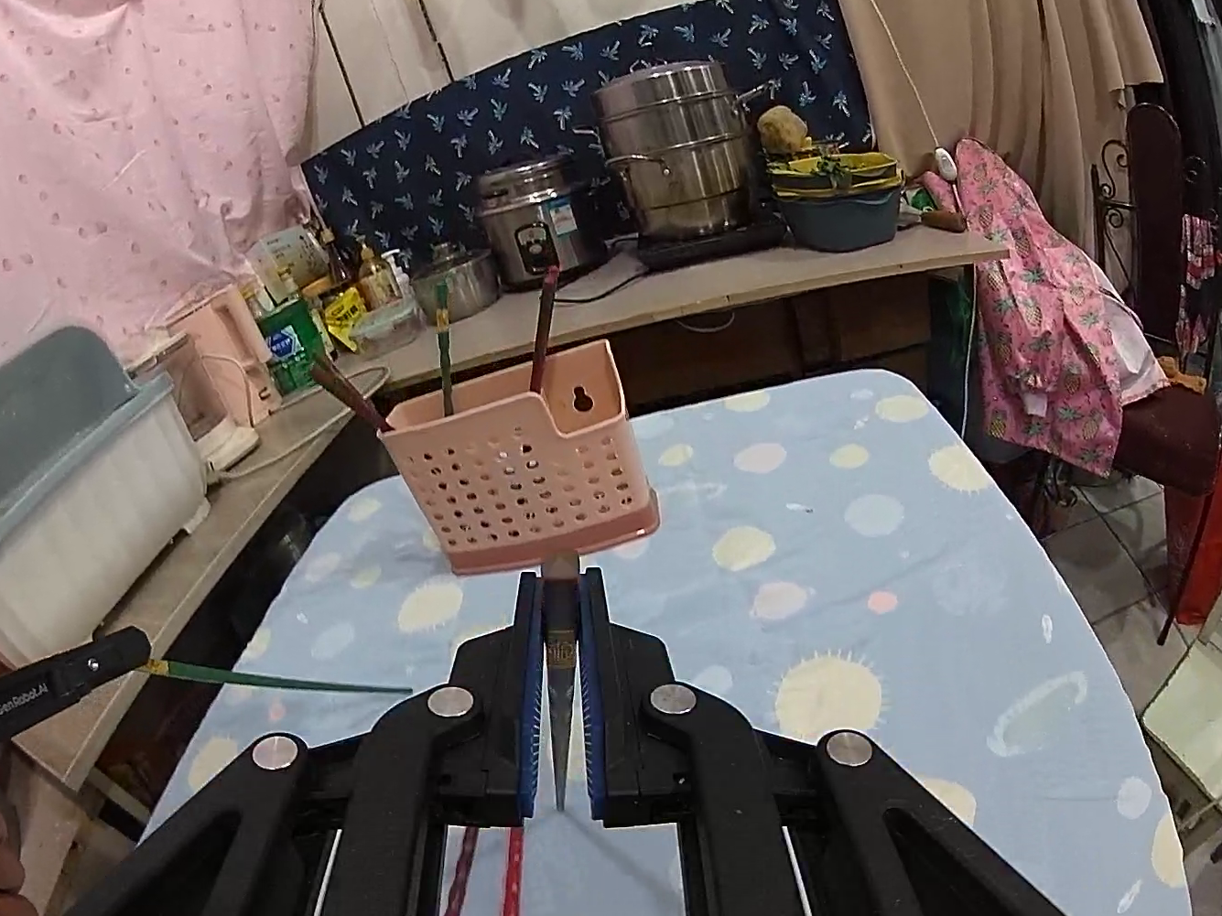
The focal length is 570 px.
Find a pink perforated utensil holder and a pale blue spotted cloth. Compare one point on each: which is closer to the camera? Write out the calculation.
Pink perforated utensil holder: at (521, 478), depth ≈ 42.4 cm
Pale blue spotted cloth: at (836, 569), depth ≈ 34.2 cm
Depths: 34.2 < 42.4
Answer: pale blue spotted cloth
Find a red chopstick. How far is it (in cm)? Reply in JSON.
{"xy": [465, 870], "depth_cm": 24.2}
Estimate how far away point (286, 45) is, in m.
1.080
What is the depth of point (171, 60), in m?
0.827
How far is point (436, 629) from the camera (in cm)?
42.6
